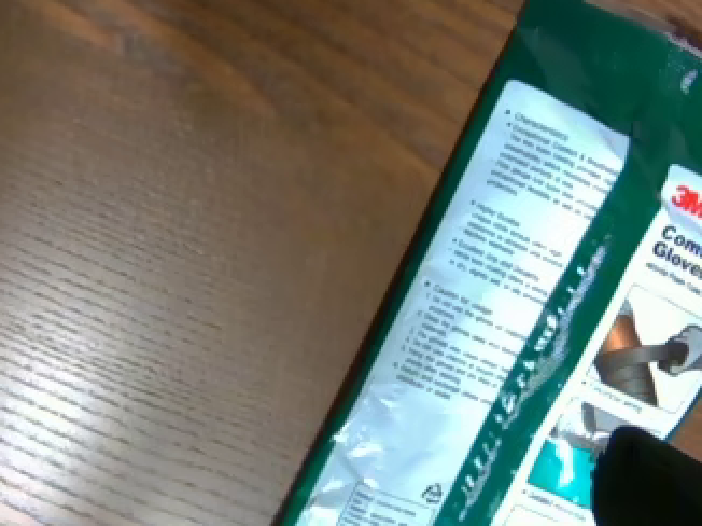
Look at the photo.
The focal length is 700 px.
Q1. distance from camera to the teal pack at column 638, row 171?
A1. 10.0 inches

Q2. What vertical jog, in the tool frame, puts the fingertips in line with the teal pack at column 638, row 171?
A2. 1.0 inches down

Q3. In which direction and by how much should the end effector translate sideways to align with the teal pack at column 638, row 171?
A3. 5.2 inches to the right

